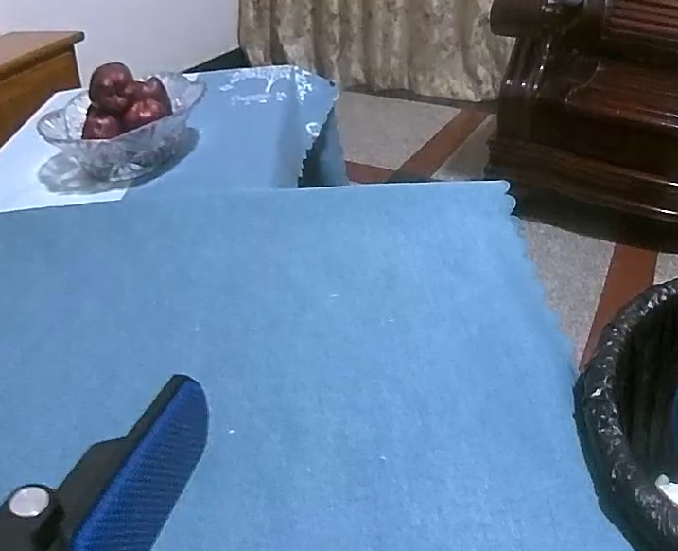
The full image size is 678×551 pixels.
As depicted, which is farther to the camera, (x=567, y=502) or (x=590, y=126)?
(x=590, y=126)

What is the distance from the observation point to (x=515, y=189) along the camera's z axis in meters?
1.519

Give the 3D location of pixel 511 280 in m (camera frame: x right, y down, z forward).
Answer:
(0.167, 0.007, 0.548)

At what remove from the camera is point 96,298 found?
574 mm

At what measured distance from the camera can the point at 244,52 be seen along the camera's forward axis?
266.8 centimetres

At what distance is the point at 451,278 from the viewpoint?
0.557 meters

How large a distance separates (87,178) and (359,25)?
181.6 cm

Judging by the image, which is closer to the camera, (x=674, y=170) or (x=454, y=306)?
(x=454, y=306)

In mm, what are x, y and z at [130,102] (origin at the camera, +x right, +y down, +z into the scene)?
(-312, -239, 781)

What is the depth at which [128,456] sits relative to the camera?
89 millimetres

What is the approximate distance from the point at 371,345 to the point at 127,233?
1.117 feet

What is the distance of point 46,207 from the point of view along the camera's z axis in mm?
706

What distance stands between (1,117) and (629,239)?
1.697 meters

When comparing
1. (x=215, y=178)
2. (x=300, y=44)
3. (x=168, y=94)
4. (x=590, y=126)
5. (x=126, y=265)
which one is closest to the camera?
(x=126, y=265)

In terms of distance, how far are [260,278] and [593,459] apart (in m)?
0.356

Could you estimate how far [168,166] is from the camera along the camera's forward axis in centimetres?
82.2

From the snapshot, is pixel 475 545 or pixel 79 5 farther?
pixel 79 5

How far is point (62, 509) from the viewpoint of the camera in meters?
0.074

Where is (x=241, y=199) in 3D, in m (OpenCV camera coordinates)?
(-0.119, -0.090, 0.692)

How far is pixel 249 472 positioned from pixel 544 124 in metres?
1.216

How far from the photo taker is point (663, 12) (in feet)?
4.839

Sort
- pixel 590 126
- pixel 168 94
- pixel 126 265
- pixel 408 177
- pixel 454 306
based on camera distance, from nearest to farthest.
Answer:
pixel 454 306 < pixel 126 265 < pixel 168 94 < pixel 590 126 < pixel 408 177

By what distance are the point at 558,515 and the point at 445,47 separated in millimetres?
2169
